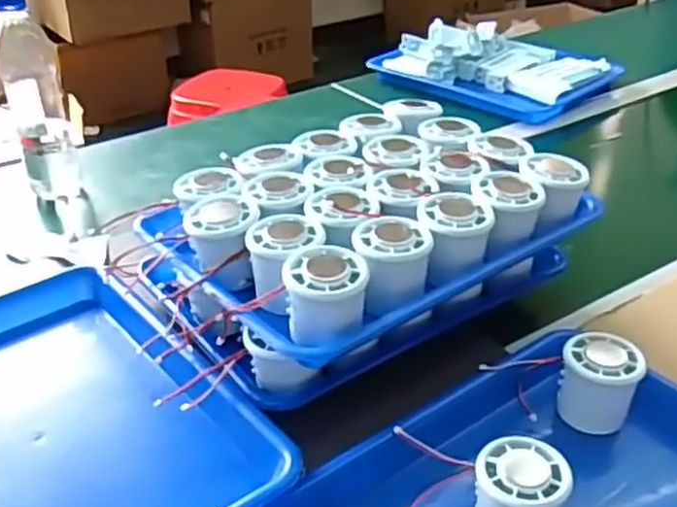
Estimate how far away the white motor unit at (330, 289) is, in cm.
51.2
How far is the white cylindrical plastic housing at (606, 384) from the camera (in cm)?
55.4
